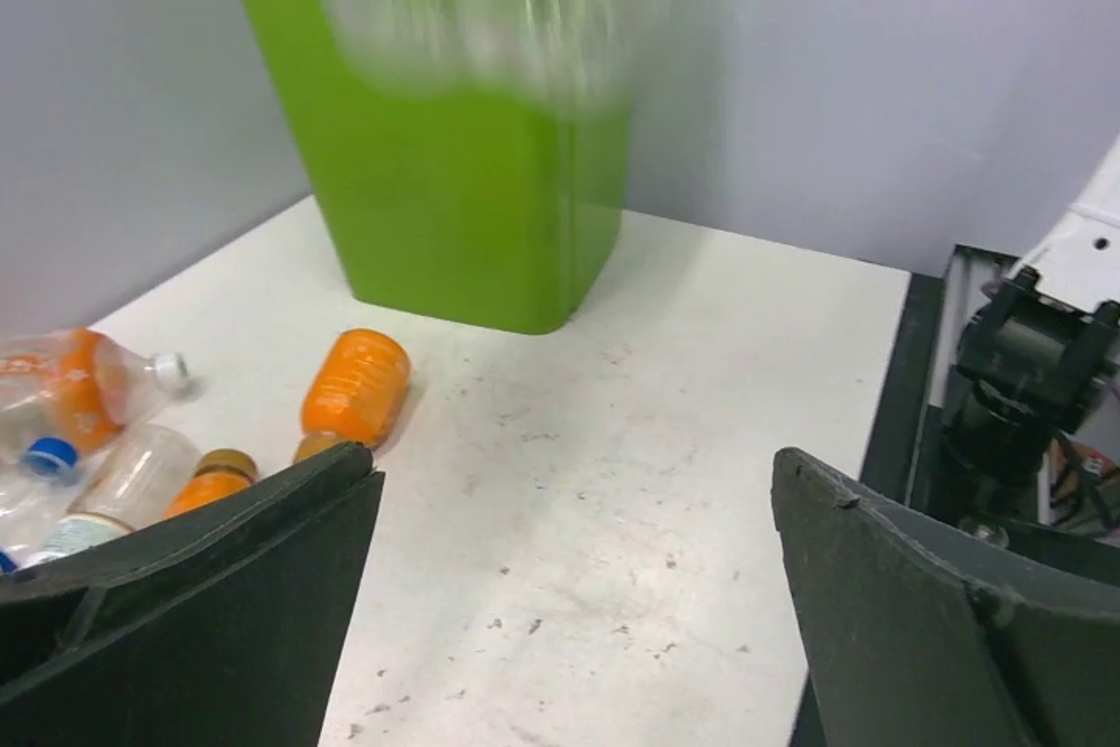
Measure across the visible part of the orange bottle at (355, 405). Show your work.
True size ≈ 6.4 cm
Edges: (313, 384), (393, 424)
Size in pixels = sqrt((393 - 313)^2 + (424 - 384)^2) = 89 px
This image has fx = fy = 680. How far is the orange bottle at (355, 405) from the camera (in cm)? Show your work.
Depth = focal length * true size / size in pixels = 680 * 6.4 / 89 = 48.9 cm
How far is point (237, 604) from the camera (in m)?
0.092
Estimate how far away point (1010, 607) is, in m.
0.064
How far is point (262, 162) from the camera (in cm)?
77.3
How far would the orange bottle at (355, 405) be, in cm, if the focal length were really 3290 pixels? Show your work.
Depth = focal length * true size / size in pixels = 3290 * 6.4 / 89 = 236.6 cm
